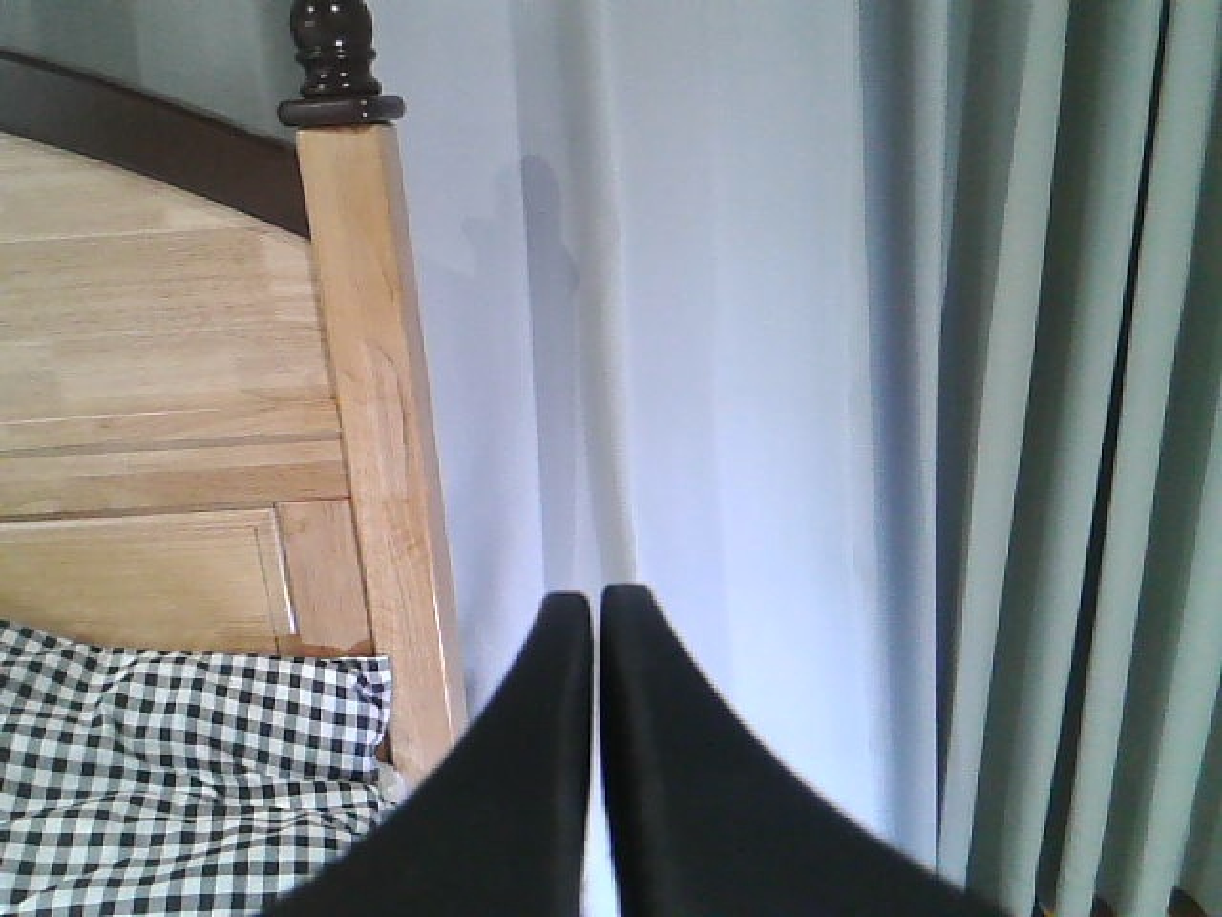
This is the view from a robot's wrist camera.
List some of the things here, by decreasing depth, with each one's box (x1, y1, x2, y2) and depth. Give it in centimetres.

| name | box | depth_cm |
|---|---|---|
| white curtain | [370, 0, 943, 862] | 84.9 |
| wooden bed frame | [0, 2, 466, 779] | 77.9 |
| black white checkered bedding | [0, 621, 390, 917] | 74.2 |

